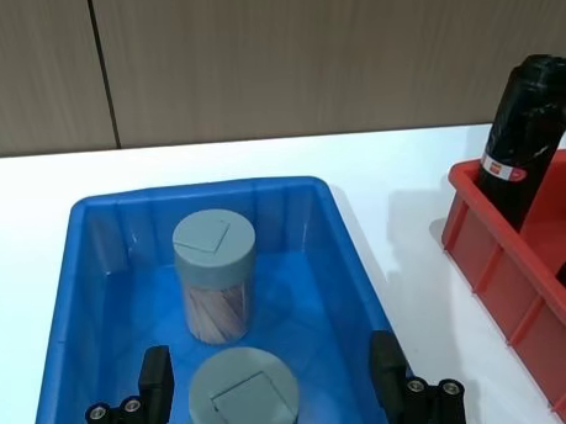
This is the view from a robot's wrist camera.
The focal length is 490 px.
Question: How far back from the lens is the point at (249, 233)? In centimeters, please.
Answer: Roughly 28.3 cm

Question: How much distance separates the camera from the blue box at (72, 338)? In centimeters, please.
Answer: Roughly 24.4 cm

Question: Going by depth from the camera, is the point at (299, 106) the nearer one relative to the point at (139, 342)? Return a boolean.
Answer: False

Question: What's the z-distance of the point at (430, 321) from the camera? In centimeters, please.
Answer: Roughly 35.5 cm

Question: Checking: how far is the point at (445, 3) from the blue box at (72, 338)? In centimeters, please.
Answer: Roughly 43.3 cm

